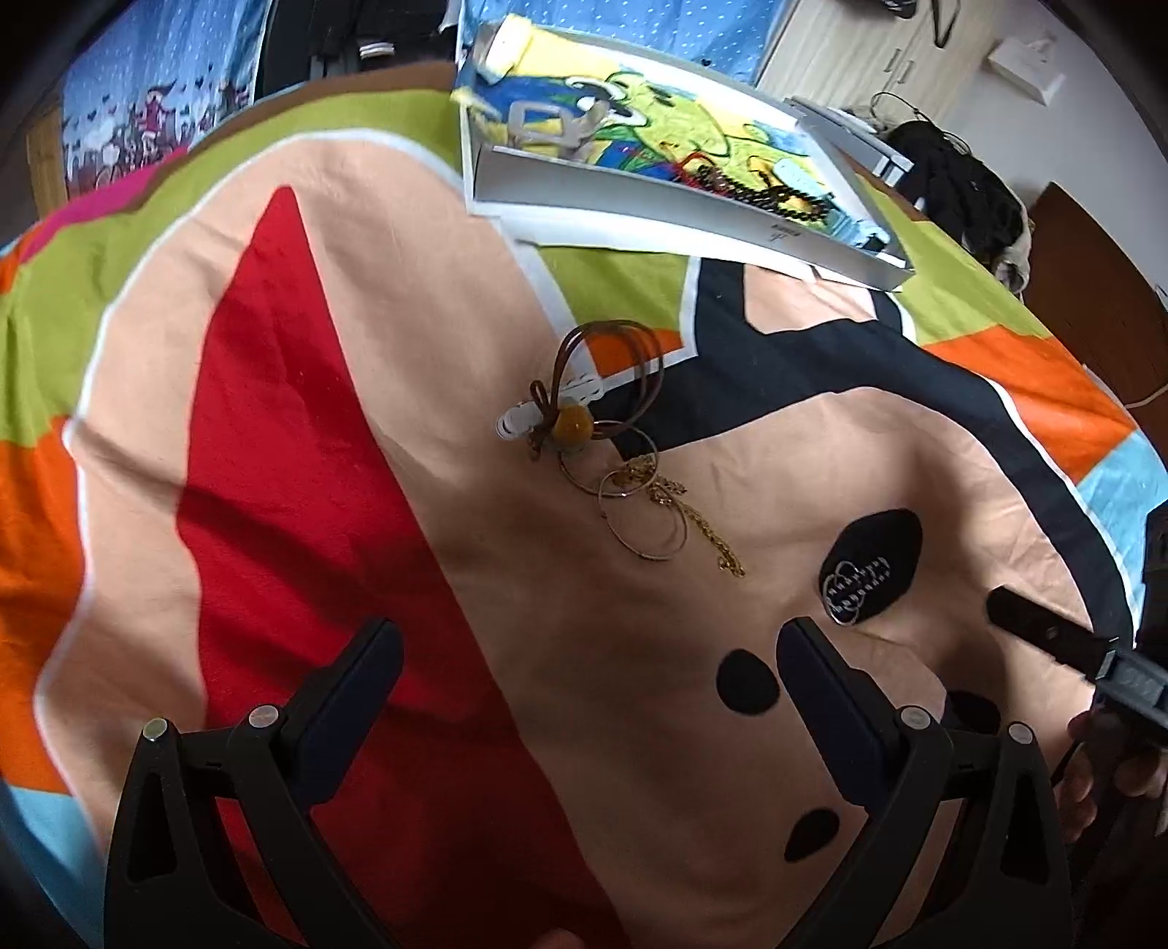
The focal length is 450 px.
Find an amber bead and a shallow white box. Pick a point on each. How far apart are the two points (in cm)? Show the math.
Amber bead: pixel (571, 425), depth ~ 18.3 cm
Shallow white box: pixel (686, 204), depth ~ 20.0 cm
Gap across the image ~ 14.0 cm
Depth gap = 20.0 - 18.3 = 1.7 cm
Total distance = sqrt(gap across the image**2 + depth gap**2) = sqrt(14.0**2 + 1.7**2) = 14.1 cm
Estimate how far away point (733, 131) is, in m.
0.293
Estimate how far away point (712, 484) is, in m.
0.218
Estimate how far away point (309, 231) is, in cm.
15.6
